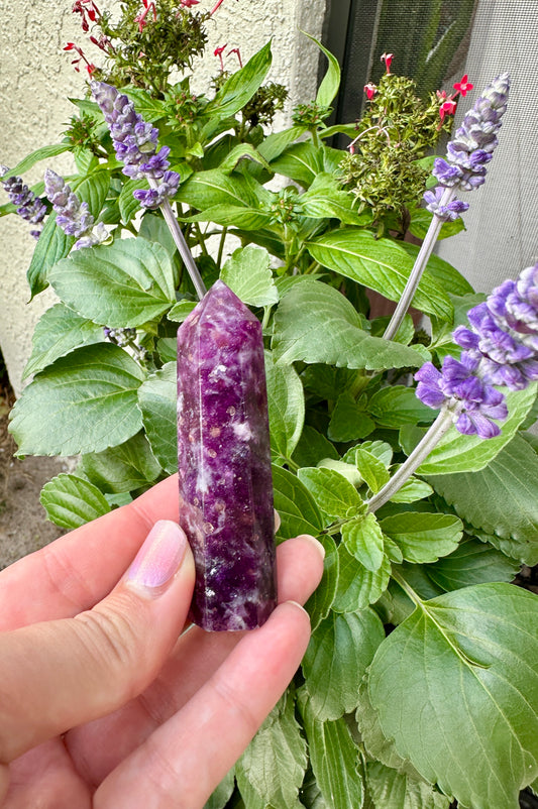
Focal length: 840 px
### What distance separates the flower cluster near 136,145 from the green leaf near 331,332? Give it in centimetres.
11.1 cm.

